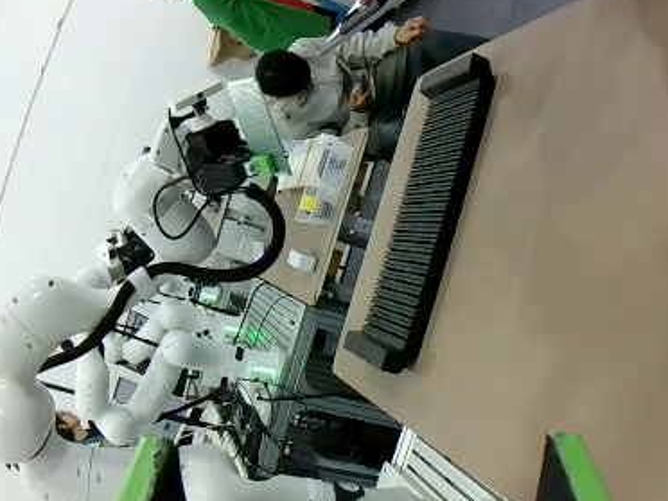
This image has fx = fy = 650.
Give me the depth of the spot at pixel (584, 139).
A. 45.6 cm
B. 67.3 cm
B
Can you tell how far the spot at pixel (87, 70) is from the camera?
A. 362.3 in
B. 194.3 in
B
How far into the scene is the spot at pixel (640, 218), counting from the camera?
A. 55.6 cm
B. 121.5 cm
A
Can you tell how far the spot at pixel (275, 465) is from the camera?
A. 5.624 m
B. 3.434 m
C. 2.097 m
C
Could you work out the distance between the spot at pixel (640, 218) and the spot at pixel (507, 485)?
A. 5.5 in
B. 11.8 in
B
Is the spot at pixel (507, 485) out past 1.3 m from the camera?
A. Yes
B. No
B
